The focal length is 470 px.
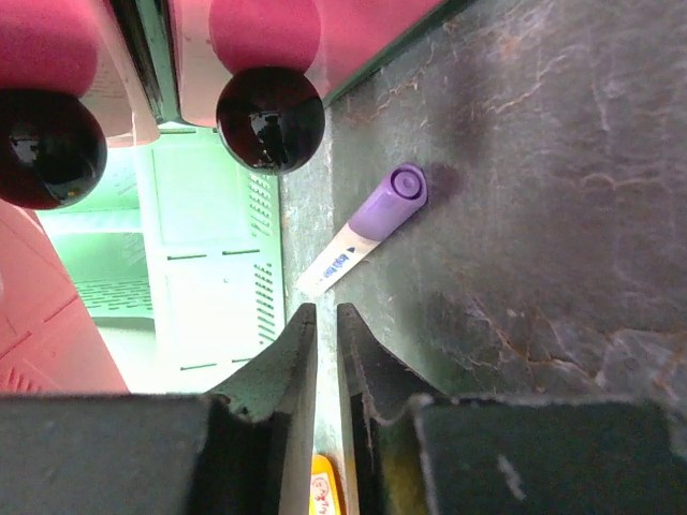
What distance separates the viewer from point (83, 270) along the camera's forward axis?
46.4cm

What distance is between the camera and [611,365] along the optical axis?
0.071m

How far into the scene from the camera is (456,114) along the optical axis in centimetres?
10.5

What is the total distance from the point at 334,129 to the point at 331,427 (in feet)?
0.486

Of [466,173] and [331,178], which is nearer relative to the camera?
[466,173]

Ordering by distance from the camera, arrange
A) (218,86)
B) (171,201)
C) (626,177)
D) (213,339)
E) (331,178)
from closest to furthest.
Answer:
(626,177), (218,86), (331,178), (171,201), (213,339)

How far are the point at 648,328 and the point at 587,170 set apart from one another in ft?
0.082

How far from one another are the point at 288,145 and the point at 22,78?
63 millimetres

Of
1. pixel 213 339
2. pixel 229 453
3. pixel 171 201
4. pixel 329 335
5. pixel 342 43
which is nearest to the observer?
pixel 229 453

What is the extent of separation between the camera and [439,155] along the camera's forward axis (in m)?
0.114

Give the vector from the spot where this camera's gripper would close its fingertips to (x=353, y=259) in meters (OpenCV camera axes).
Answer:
(0.009, -0.017, 0.015)

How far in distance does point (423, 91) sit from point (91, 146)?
0.276ft

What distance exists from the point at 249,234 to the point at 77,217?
0.250 m

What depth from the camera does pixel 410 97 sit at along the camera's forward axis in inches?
4.91

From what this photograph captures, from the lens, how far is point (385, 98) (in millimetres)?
139

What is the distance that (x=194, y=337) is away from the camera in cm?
31.7

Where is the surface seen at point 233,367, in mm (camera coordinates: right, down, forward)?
(-79, 79, 332)

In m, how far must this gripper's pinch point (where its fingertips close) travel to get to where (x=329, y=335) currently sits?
0.084

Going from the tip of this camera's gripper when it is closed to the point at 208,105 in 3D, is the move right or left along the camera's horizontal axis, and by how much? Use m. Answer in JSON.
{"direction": "left", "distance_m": 0.040}

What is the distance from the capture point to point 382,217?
0.426ft

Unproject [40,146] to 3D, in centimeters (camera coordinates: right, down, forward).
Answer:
(-7.0, -2.6, 10.4)

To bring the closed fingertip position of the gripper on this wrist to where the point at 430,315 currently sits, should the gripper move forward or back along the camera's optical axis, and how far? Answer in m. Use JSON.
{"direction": "back", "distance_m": 0.024}

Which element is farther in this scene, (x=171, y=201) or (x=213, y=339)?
(x=213, y=339)

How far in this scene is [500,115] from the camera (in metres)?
0.091

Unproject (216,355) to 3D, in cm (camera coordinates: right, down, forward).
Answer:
(-9.0, 6.9, 32.5)

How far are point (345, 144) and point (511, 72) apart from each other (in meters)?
0.097

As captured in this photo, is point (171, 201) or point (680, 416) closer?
point (680, 416)
